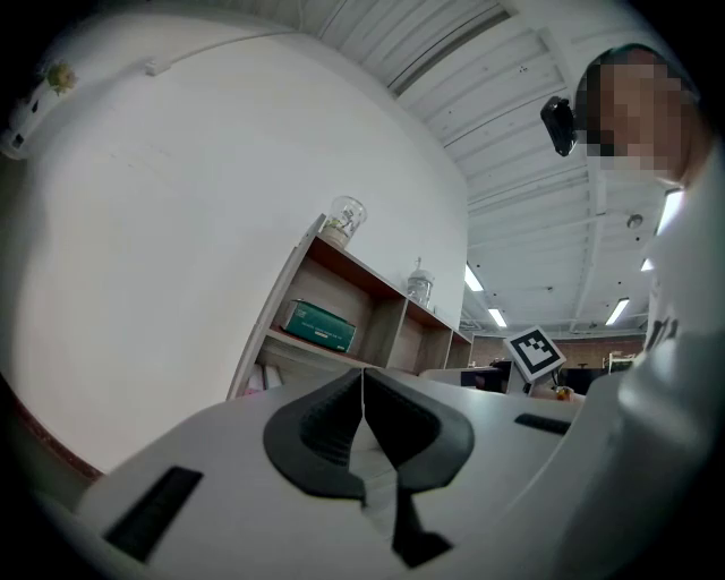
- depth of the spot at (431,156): 102.6 cm
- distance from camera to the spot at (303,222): 45.4 cm
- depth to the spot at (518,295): 296.2 cm
